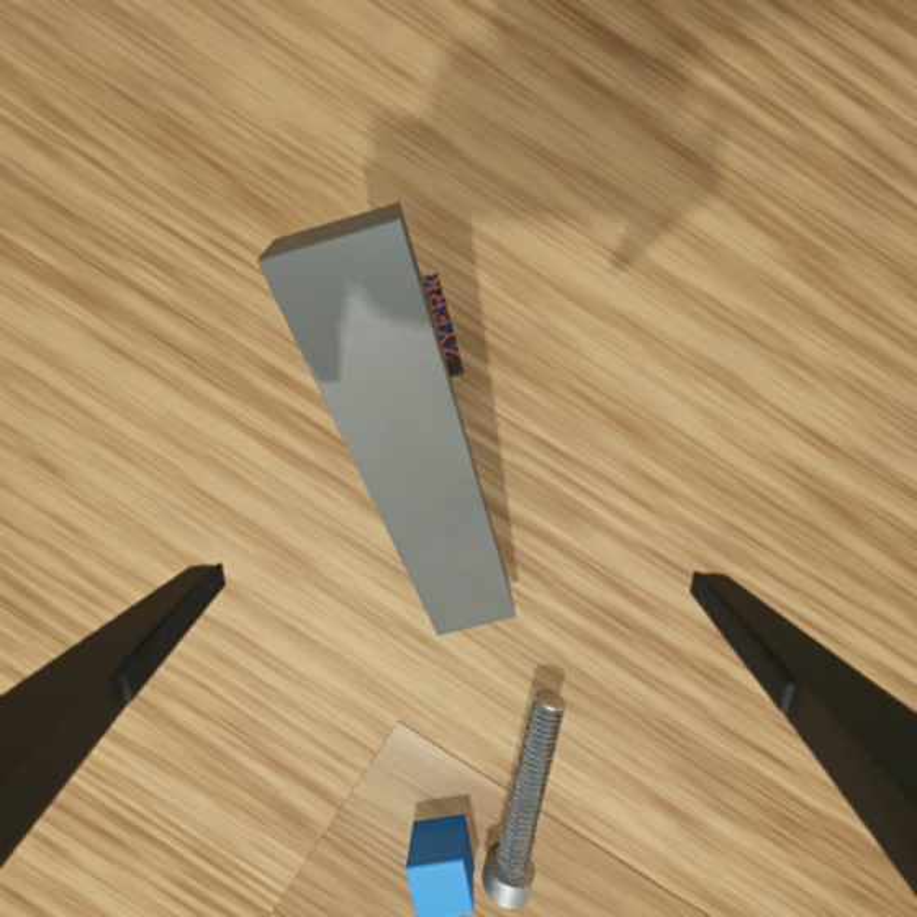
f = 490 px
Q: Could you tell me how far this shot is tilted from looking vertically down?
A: 5°
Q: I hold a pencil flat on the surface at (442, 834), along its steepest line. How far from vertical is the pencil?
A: 0°
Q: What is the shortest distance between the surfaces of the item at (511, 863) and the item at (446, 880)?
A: 0.5 centimetres
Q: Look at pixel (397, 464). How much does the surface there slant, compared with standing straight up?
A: 57°
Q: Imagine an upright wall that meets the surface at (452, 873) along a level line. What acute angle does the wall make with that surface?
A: 90°
